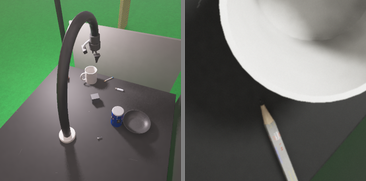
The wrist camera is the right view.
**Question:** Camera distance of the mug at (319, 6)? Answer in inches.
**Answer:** 10.2 in.

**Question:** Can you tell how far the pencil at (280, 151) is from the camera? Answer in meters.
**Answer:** 0.298 m.

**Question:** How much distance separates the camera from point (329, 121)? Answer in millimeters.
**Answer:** 295 mm.

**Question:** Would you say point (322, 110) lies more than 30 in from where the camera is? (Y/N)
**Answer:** N.

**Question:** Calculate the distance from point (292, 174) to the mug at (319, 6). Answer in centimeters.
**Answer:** 13.3 cm.

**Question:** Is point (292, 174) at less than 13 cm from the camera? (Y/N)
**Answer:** N.

